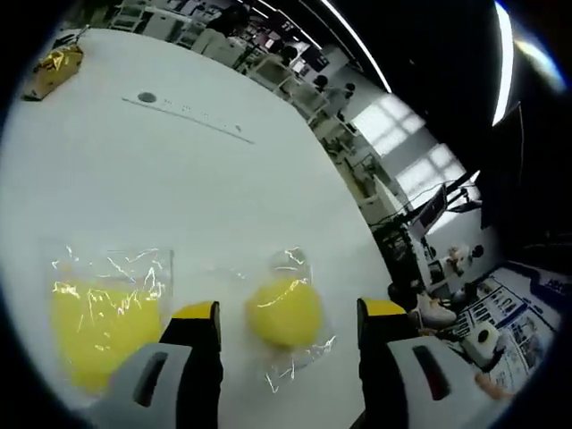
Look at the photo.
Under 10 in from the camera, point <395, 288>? No
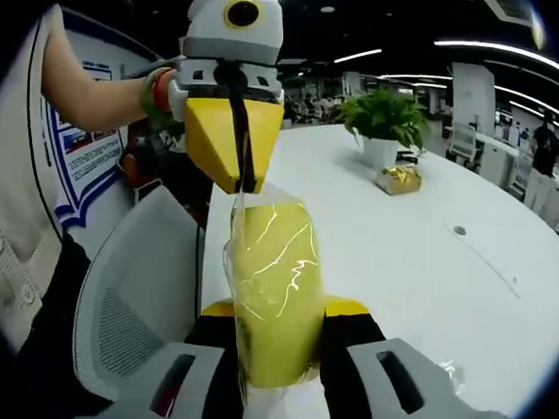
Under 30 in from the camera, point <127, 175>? No
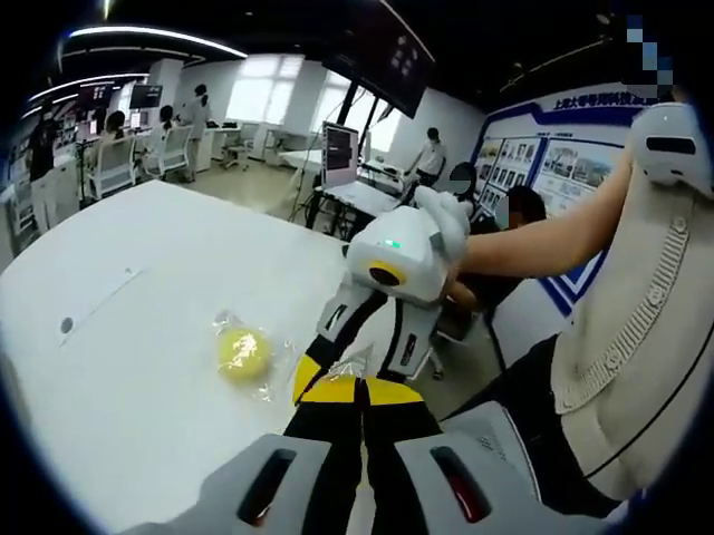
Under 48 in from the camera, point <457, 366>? No
